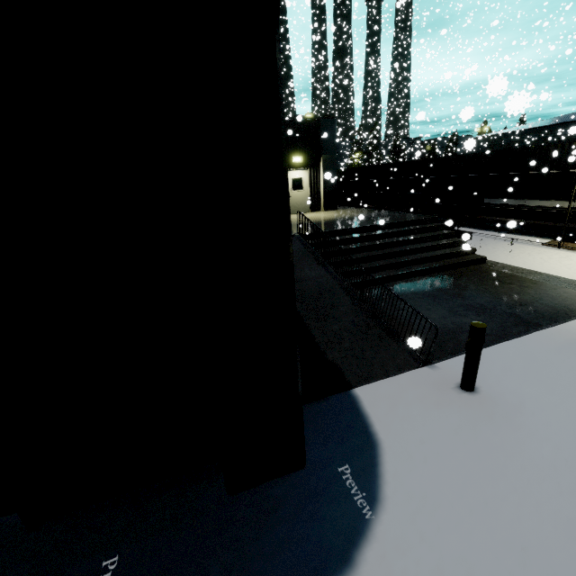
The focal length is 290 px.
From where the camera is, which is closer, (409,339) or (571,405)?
(409,339)

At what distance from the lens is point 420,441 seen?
3.82 metres

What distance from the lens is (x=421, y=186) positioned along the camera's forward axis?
21.2 m

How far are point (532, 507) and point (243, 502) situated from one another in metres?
3.06

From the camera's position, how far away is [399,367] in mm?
5375

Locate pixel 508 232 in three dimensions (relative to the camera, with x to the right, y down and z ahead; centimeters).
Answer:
(1151, -290, 1507)

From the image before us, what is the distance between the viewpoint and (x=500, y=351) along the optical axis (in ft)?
18.2

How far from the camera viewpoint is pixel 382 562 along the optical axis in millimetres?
2656

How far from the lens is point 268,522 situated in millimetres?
3043

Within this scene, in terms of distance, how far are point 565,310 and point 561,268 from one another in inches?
167

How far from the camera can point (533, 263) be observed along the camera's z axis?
425 inches

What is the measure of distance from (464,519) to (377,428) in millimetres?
1304

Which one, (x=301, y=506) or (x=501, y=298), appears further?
(x=501, y=298)

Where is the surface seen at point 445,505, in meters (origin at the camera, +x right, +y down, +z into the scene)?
(1.68, 2.32, 3.08)

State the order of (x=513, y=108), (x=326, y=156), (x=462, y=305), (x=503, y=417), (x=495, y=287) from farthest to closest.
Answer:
(x=326, y=156)
(x=495, y=287)
(x=462, y=305)
(x=503, y=417)
(x=513, y=108)

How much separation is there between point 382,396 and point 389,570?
2.26 m

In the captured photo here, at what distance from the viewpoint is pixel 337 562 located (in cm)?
267

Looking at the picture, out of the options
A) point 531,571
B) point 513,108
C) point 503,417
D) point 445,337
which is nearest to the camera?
point 513,108

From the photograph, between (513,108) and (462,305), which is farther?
(462,305)

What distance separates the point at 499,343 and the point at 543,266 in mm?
6820

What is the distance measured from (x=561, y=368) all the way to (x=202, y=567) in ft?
20.0

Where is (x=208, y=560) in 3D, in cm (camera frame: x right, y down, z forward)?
(-76, 261, 276)

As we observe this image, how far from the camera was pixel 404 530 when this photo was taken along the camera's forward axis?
2887mm
